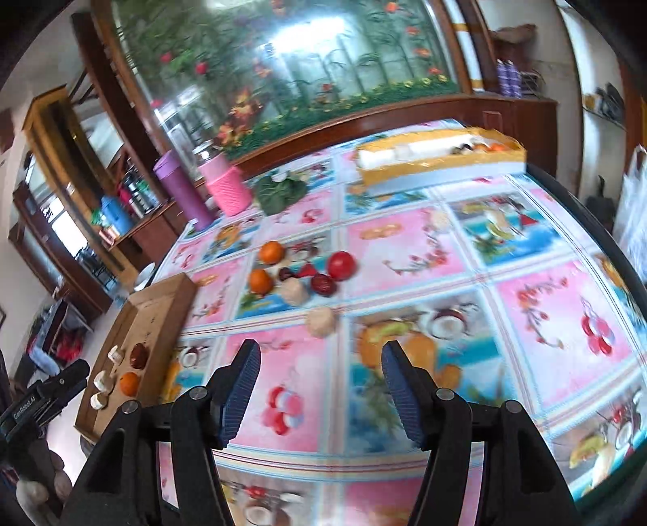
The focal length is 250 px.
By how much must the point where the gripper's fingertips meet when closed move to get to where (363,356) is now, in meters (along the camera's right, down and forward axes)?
(0.036, 0.028, 0.070)

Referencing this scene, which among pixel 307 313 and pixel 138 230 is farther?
pixel 138 230

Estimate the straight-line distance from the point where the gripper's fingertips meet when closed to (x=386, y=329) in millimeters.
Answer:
99

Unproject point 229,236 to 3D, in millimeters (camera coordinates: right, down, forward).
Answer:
(-183, -86, 474)

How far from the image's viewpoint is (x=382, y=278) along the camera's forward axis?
252 millimetres

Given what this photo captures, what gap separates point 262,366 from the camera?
0.228 meters

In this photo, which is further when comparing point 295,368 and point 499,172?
point 499,172

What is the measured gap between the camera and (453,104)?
0.935 metres

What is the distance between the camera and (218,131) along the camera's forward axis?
1.178m

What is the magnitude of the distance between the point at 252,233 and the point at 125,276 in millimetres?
2293

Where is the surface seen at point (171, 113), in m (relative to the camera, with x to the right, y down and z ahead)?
(-0.919, -1.028, 1.080)

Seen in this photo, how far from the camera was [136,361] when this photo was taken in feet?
0.897

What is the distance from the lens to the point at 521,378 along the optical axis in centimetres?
12.6

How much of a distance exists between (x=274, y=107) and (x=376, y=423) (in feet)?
4.870

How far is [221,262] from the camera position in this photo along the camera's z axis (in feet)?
1.339

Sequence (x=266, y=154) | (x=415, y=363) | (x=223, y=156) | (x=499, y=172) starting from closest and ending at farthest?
1. (x=415, y=363)
2. (x=499, y=172)
3. (x=223, y=156)
4. (x=266, y=154)

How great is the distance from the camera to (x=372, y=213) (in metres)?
0.341

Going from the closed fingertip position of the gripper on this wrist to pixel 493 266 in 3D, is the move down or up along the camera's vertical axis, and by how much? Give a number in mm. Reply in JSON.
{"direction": "up", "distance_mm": 50}

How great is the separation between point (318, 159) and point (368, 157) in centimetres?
14.4

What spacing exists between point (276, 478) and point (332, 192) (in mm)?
430

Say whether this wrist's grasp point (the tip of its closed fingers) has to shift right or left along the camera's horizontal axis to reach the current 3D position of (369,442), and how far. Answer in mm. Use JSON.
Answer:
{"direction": "right", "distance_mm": 34}

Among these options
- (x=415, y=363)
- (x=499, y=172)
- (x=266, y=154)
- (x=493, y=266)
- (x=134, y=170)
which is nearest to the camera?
(x=415, y=363)

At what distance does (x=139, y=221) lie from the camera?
1.442 m

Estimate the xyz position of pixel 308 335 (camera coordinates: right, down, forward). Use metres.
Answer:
(-0.011, 0.054, 0.237)

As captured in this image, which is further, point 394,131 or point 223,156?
point 394,131

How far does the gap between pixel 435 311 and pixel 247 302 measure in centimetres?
22.1

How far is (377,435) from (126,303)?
515 mm
